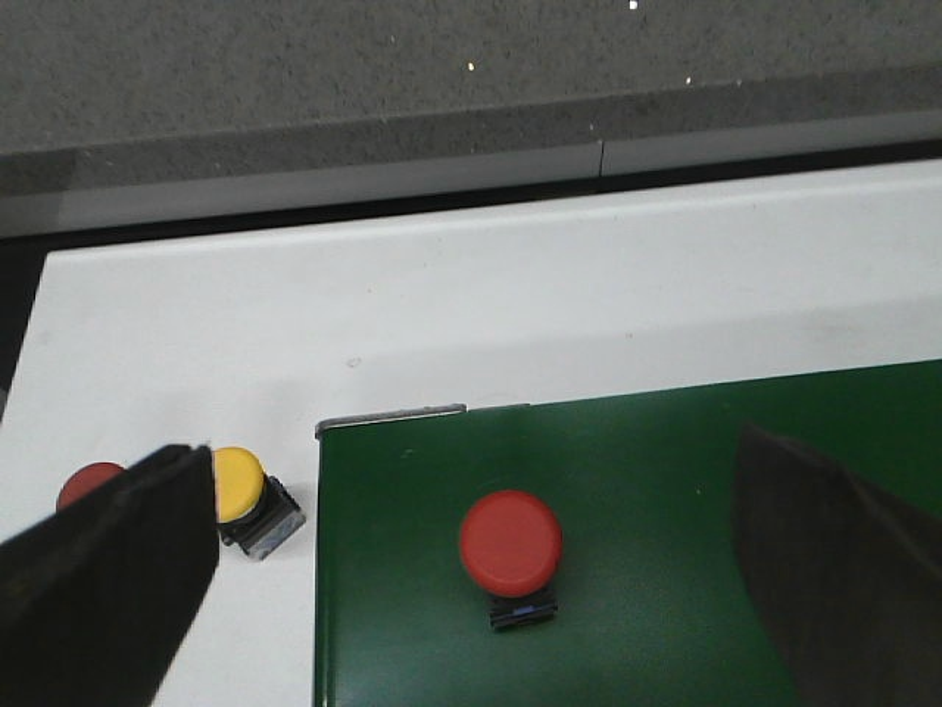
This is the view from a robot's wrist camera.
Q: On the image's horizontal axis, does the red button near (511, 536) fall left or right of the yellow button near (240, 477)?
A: Right
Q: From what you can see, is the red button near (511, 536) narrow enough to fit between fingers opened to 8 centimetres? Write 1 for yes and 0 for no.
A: 1
